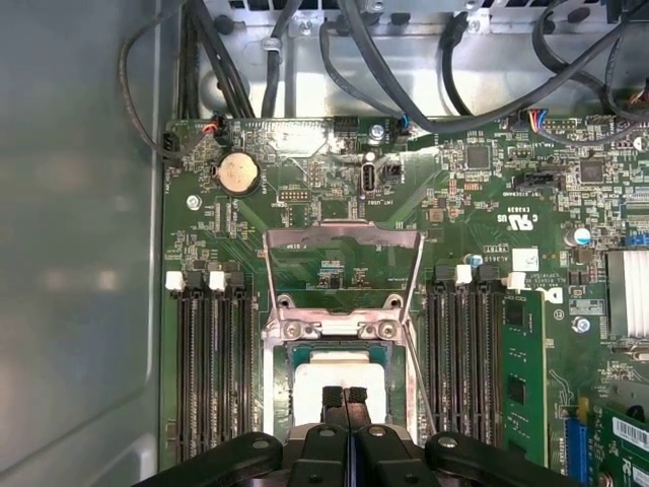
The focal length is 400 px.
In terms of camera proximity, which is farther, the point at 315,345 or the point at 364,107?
the point at 364,107

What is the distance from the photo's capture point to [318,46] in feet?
0.738

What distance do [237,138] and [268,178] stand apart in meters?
0.027

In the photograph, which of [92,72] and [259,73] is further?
[259,73]

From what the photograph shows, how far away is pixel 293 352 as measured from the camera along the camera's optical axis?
195 millimetres

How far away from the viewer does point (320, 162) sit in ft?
0.679

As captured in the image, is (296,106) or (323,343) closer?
(323,343)

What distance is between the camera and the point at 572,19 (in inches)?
8.81

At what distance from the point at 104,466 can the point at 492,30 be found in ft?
0.937

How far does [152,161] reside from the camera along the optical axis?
20.0 cm

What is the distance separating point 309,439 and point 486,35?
228 millimetres

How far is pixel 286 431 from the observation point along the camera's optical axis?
196 millimetres

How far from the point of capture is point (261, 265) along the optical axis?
204 millimetres

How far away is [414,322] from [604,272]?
0.327 ft

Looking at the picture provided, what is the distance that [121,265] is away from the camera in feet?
0.557

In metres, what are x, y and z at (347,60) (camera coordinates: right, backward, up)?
(0.014, -0.224, 0.105)

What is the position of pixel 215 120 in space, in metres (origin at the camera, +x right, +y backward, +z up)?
(-0.051, -0.191, 0.061)
